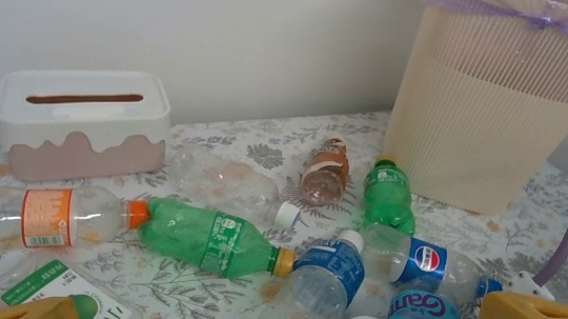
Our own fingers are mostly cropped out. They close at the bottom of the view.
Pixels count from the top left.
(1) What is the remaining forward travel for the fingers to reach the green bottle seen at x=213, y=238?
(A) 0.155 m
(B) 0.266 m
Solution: B
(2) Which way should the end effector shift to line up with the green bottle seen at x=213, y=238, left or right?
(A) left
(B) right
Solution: A
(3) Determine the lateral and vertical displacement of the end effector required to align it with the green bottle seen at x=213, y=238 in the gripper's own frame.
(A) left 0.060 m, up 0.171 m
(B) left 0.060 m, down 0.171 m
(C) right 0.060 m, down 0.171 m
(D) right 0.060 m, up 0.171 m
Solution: B
